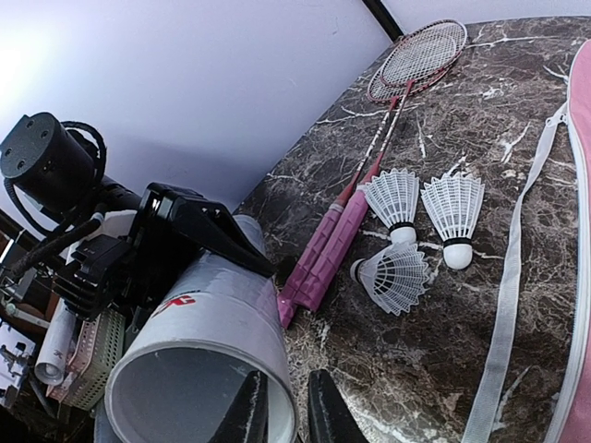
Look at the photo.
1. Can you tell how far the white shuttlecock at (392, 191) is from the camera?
310 millimetres or so.
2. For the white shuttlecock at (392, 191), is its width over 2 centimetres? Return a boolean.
True
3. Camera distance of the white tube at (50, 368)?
466 millimetres or so.
